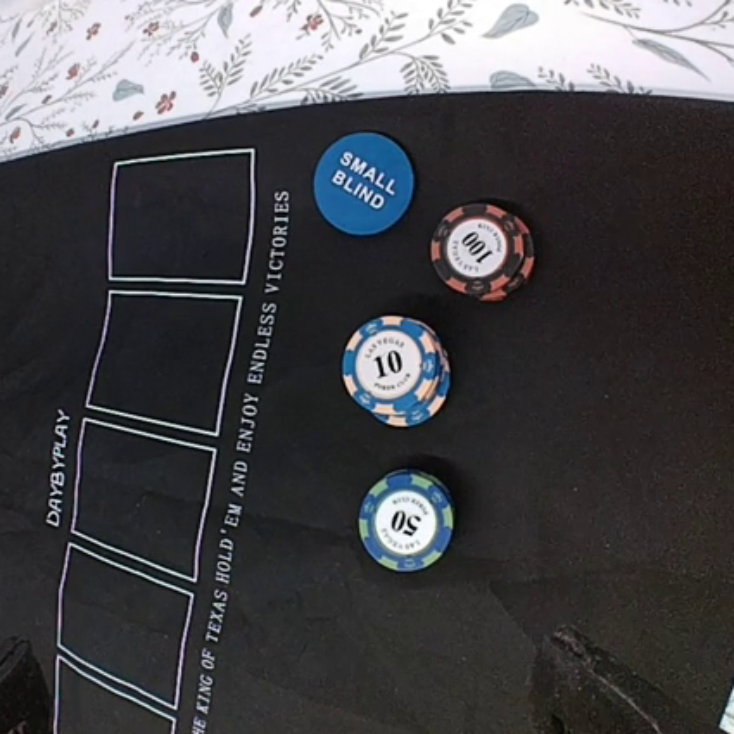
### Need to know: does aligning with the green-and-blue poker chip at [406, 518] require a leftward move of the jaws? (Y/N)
N

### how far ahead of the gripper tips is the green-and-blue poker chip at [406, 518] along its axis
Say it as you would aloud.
one hundred twenty millimetres

